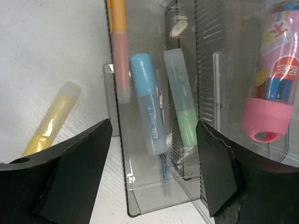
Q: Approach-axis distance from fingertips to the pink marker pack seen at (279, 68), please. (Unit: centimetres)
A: 5.8 cm along the approach axis.
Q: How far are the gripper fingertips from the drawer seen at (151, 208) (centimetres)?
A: Estimated at 22.8 cm.
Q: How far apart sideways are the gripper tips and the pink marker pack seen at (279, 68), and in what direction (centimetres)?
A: 11.1 cm to the right, more or less.
